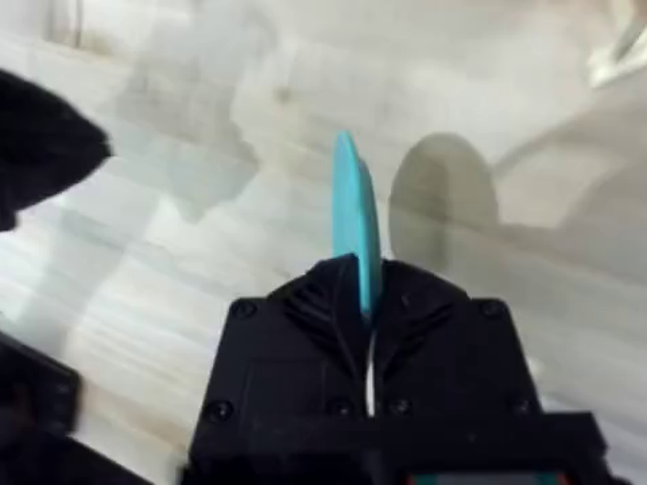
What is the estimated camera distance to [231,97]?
0.37m

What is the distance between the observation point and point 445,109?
1.012ft

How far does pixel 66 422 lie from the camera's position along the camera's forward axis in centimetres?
49.3

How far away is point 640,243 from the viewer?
0.904 ft

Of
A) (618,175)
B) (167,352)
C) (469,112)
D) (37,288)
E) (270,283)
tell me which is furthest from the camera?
(37,288)

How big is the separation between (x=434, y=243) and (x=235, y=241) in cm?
15.8

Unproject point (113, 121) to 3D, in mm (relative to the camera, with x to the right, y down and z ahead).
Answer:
(-173, -101, 424)

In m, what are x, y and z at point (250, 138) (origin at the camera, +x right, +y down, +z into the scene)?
(-0.054, -0.078, 0.372)

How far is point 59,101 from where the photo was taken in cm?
26.5

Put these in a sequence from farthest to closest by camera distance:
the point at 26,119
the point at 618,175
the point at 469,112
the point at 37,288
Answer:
the point at 37,288 → the point at 469,112 → the point at 618,175 → the point at 26,119

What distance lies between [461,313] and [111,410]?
0.43 meters

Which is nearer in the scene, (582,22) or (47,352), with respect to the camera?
(582,22)

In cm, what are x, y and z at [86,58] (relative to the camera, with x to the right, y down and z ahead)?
(-19.5, -15.3, 42.5)

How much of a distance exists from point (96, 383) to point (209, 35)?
33.3 centimetres

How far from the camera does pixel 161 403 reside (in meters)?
0.46

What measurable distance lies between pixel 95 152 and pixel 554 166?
10.19 inches

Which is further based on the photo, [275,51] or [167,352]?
[167,352]

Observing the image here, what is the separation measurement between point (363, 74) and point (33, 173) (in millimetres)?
200

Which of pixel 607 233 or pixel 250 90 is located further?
pixel 250 90

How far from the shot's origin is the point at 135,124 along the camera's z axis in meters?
0.41

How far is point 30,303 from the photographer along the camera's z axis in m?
0.51

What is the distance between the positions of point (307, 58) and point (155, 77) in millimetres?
134

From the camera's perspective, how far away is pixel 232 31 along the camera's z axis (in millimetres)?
362
